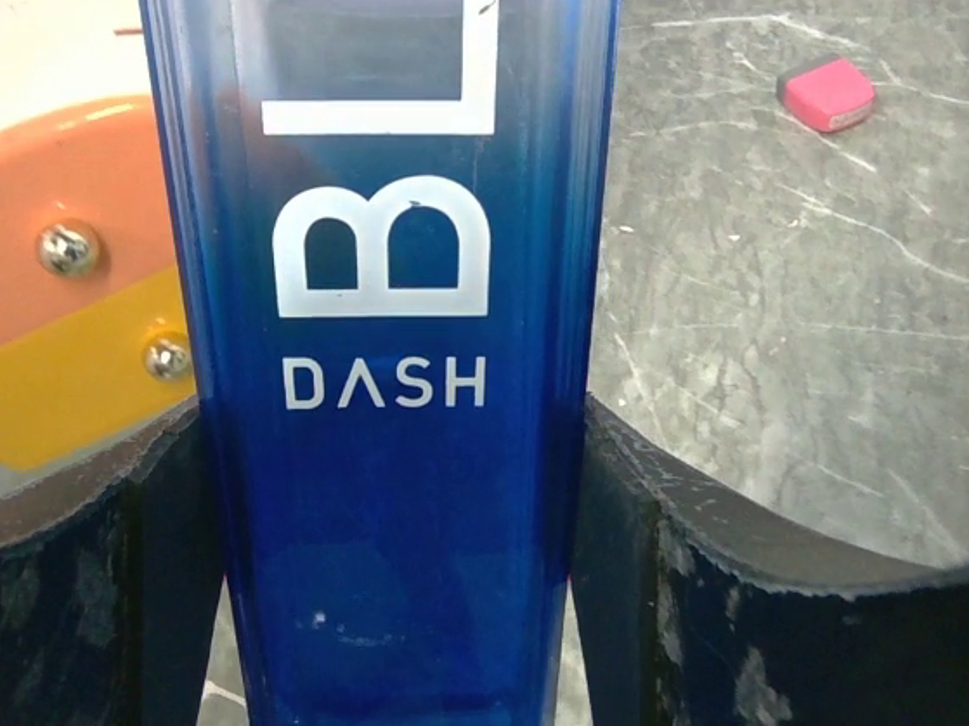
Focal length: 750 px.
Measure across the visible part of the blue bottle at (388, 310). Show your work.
True span ≈ 6.0 cm
Edges: (189, 310), (591, 310)
Span in the image = 591 - 189 = 402 px
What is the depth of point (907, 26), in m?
0.53
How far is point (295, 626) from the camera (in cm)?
12.7
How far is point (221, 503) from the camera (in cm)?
12.4
